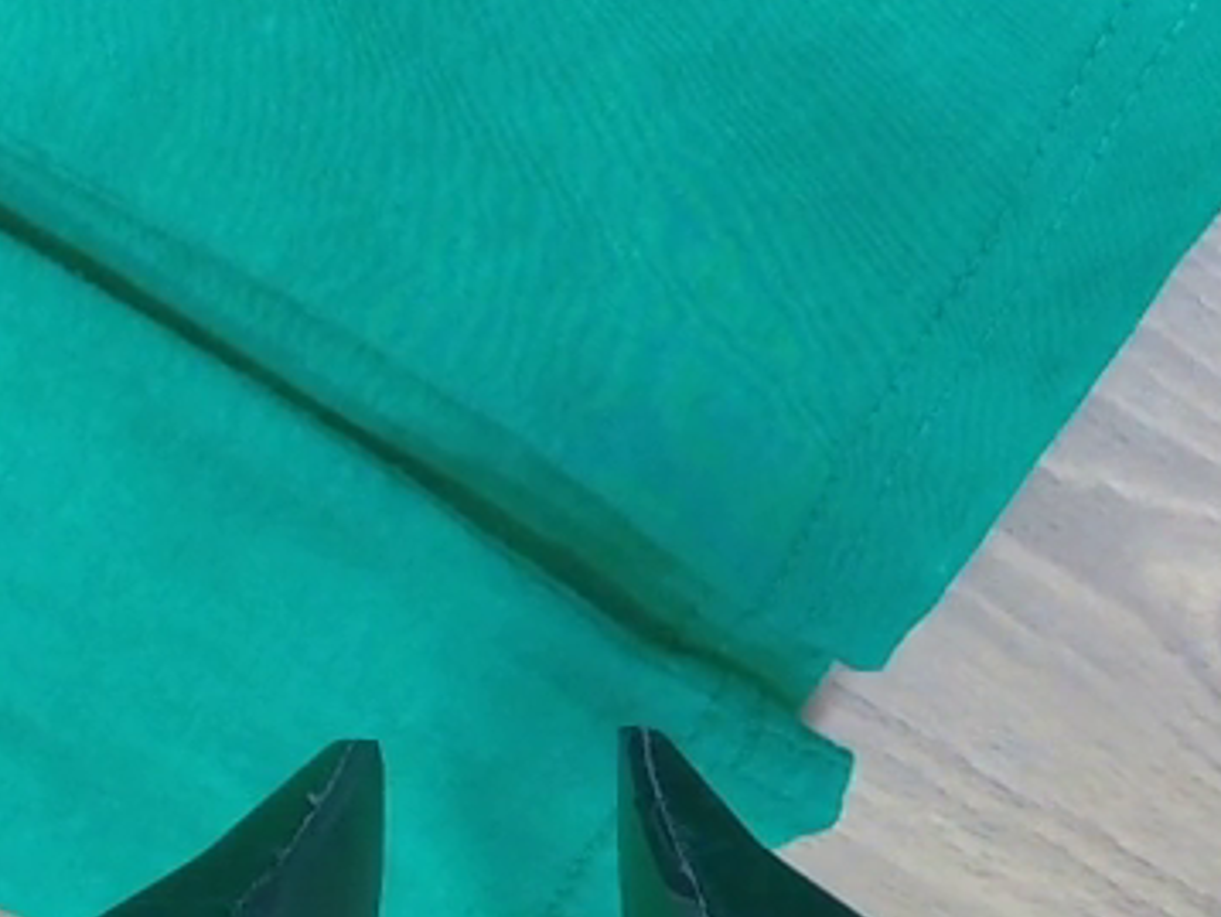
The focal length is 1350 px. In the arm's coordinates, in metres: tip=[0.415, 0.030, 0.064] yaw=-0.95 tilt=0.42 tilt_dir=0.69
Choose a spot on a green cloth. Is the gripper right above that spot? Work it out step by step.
Green cloth: pixel (138, 284)
Spot straight below the gripper: (509, 634)
Offset right in the image ≈ -0.043 m
Offset up in the image ≈ 0.046 m
Image right, in the arm's axes = (cos(yaw), sin(yaw)) = (cos(-0.95), sin(-0.95)) = (0.582, -0.813)
Image up, in the arm's axes = (-sin(yaw), cos(yaw)) = (0.813, 0.582)
Move = offset right × image right + offset up × image up = -0.043 × (0.582, -0.813) + 0.046 × (0.813, 0.582) = (0.012, 0.062) m
Target = tip + move = (0.415, 0.030) + (0.012, 0.062) = (0.427, 0.092) m
Length of the move = √(0.012² + 0.062²) = 0.063 m
Lined up (within 0.02 m)? 0.063 ≥ 0.02, so no
